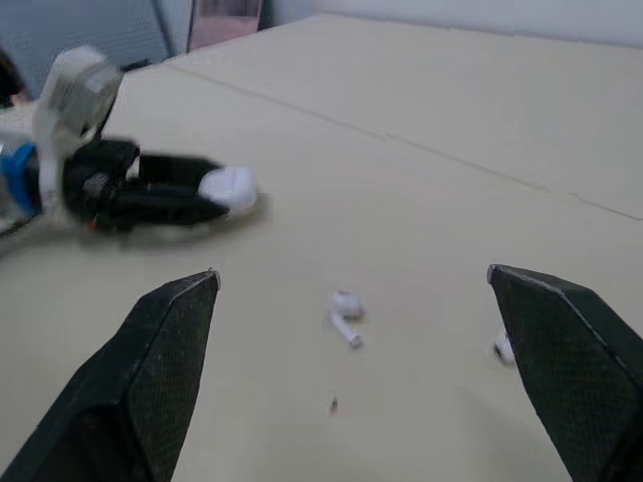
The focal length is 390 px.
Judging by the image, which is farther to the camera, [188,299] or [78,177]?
[78,177]

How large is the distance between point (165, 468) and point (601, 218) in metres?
0.288

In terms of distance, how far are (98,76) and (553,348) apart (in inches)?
10.38

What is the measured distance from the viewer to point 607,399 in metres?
0.061

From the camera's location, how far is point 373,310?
214mm

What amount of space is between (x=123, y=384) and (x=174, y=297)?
0.075ft

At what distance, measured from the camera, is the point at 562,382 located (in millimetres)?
71

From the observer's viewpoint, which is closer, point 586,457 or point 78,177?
point 586,457

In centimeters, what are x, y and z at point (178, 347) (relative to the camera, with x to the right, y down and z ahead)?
(-2.7, 2.0, 7.4)

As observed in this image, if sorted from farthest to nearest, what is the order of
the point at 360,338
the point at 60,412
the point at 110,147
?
the point at 110,147 → the point at 360,338 → the point at 60,412

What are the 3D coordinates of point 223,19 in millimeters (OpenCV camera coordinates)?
(-264, -602, 1042)

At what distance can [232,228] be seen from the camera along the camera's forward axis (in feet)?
0.947

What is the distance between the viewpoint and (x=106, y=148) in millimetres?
268

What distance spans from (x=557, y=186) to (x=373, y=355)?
0.667ft

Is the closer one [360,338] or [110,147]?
[360,338]

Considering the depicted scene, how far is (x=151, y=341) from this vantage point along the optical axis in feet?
0.211

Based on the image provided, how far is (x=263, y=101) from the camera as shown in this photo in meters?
0.483

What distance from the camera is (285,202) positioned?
0.307m

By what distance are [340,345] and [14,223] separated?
0.260m

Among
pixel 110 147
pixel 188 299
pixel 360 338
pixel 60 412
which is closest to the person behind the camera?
pixel 60 412

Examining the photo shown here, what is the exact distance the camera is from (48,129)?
0.763ft

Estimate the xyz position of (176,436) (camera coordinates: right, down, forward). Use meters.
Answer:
(-0.027, 0.036, 0.072)
